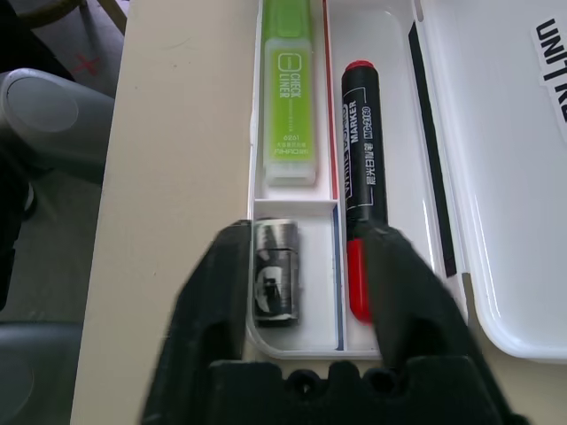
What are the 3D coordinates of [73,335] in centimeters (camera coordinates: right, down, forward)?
(-17.5, 10.6, 29.8)

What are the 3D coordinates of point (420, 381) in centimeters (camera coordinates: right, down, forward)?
(2.5, 3.0, 6.0)

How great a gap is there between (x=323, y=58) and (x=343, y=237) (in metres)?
0.097

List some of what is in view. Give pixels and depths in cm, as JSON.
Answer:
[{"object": "thin red-and-blue pencil", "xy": [337, 266], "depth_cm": 14.8}, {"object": "red marker", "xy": [362, 189], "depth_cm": 14.9}]

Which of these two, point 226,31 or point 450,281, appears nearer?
point 450,281

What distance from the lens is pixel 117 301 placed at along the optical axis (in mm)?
146

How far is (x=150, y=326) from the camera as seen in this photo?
14.2cm

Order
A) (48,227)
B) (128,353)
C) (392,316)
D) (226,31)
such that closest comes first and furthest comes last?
1. (392,316)
2. (128,353)
3. (226,31)
4. (48,227)

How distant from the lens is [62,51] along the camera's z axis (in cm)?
109.0

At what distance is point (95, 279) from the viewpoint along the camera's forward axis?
0.148m

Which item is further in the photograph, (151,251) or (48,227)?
(48,227)

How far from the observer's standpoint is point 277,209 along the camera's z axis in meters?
0.155

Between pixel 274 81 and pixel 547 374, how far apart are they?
0.570ft

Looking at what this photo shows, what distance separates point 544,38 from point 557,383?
0.136 meters

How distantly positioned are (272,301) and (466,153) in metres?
0.106

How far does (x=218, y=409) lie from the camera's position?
5.6 centimetres

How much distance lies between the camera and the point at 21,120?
304 mm

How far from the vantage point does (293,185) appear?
16.0 centimetres
